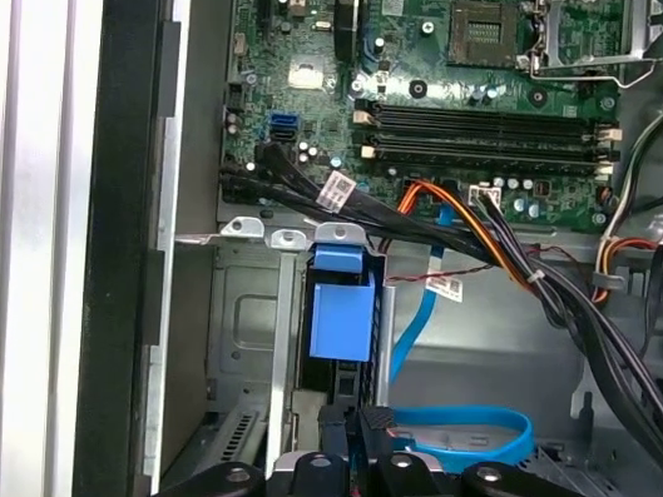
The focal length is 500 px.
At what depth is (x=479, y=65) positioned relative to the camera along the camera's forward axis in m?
0.308

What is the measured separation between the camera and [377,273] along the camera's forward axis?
18.5cm

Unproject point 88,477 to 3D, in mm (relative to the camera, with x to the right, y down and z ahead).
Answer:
(-79, 75, 161)

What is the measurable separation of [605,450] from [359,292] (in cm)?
23.2

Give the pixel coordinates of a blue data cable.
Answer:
(461, 432)

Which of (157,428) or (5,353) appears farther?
(5,353)

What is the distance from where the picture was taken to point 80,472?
0.161 m

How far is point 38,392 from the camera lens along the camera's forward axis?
0.340 meters

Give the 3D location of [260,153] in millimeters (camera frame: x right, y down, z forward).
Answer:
(-40, -53, 275)

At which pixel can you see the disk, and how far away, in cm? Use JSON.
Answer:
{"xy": [341, 321], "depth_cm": 17.4}

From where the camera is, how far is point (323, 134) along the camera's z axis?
1.019 feet

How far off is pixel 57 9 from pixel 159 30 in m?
0.239

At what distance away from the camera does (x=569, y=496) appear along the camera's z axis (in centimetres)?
10.3

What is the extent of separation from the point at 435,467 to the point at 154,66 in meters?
0.142

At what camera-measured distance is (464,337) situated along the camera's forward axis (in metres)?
0.333

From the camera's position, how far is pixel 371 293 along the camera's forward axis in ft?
0.573

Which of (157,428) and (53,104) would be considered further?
(53,104)

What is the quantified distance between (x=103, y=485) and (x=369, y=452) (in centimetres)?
9.3

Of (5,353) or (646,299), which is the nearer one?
(646,299)
